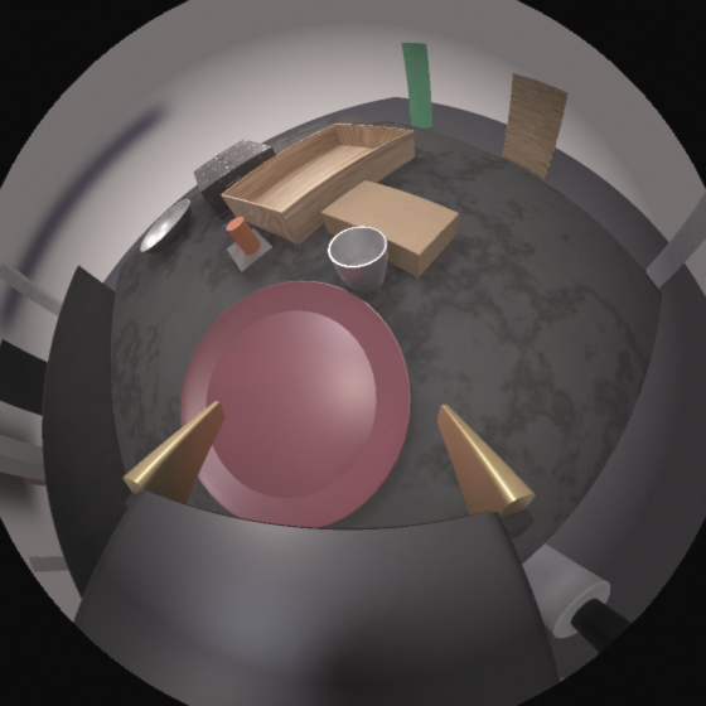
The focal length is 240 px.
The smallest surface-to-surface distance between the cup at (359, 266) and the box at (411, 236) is 5 millimeters.
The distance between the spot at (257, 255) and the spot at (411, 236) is 205 millimeters.
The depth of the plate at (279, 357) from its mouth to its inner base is 17 millimeters.
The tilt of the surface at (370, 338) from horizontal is 28 degrees.
